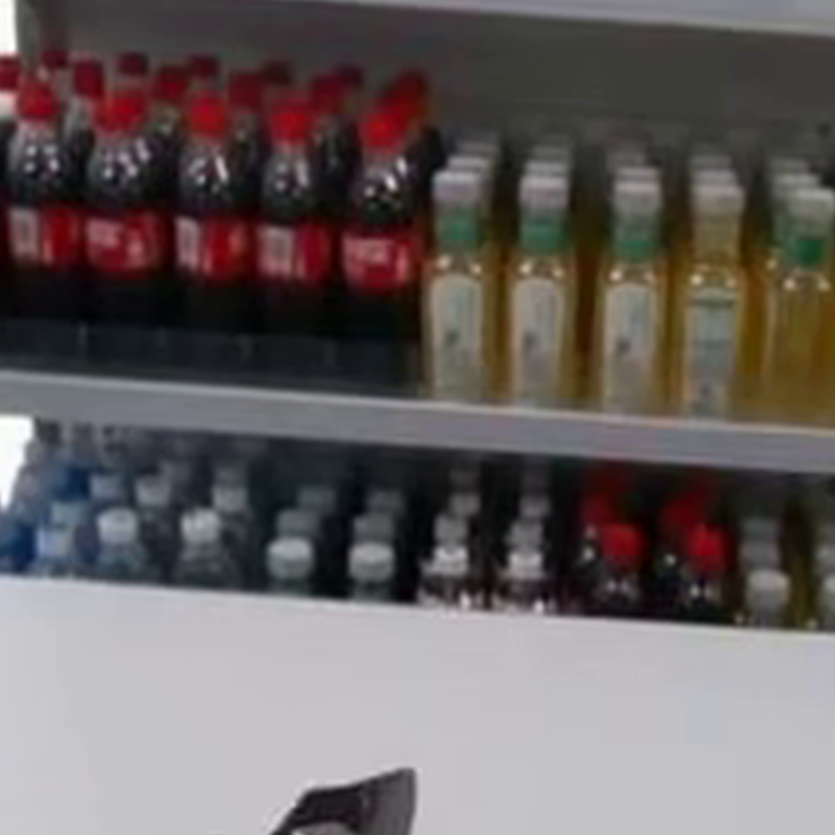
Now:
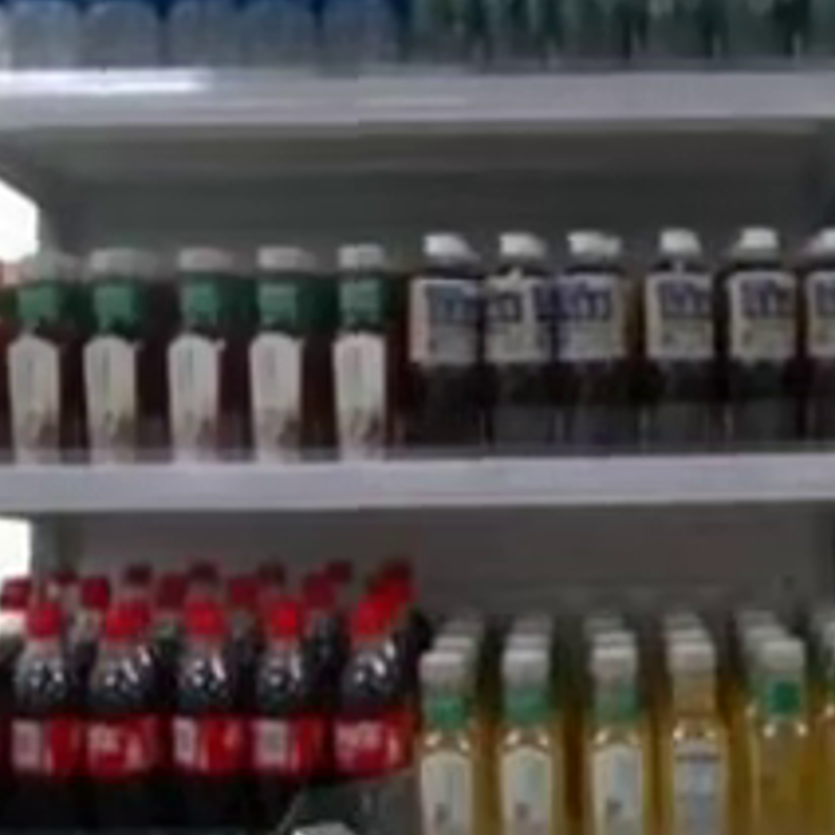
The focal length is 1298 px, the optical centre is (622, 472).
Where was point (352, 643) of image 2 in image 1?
[362, 156]
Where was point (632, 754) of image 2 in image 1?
[646, 294]
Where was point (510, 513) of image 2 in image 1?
[534, 30]
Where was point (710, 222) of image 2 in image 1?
out of view
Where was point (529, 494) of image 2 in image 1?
[561, 4]
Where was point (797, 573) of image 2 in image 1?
out of view
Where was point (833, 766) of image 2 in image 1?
out of view
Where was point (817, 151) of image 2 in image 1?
out of view
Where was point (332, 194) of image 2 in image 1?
out of view
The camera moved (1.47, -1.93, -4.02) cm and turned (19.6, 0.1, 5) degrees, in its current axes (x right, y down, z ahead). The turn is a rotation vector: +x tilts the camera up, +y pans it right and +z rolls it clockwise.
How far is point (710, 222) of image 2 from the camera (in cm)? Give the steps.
Same point in image 1: out of view, so can't triangulate
Estimated depth: about 143.0 cm
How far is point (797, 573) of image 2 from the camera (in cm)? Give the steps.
Same point in image 1: out of view, so can't triangulate
Estimated depth: about 146.7 cm
